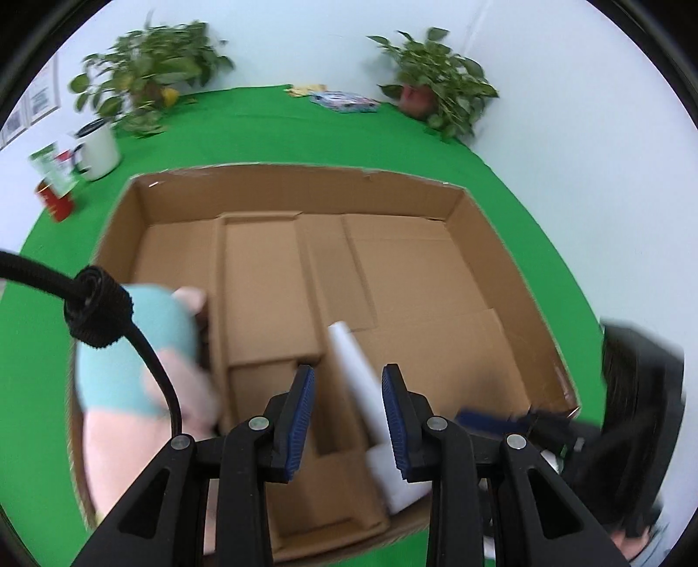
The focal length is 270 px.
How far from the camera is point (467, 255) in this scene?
34.5 centimetres

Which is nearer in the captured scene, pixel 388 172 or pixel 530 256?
pixel 388 172

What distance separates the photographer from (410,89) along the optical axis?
686mm

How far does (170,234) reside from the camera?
254mm

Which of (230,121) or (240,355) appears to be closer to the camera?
(240,355)

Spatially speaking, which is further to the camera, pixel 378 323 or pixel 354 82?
pixel 354 82

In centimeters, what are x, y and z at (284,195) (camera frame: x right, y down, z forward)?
(-7.0, -11.6, 26.8)

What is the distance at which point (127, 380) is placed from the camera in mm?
97

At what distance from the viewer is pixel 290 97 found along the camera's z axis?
0.628 m

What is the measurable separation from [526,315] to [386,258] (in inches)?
7.12

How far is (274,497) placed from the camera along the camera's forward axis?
0.153 m

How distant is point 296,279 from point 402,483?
0.167m

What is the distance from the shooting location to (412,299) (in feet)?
0.946

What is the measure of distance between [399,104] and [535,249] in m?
0.714

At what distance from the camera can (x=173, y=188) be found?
220 mm

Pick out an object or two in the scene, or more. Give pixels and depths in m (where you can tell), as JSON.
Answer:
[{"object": "box", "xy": [515, 279], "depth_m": 0.273}, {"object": "red can", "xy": [55, 201]}, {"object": "white mug", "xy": [98, 148]}, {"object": "green cloth", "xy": [271, 131], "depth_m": 0.460}]

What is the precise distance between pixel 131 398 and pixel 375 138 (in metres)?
0.652

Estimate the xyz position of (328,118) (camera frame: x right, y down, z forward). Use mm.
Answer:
(-52, -469, 565)
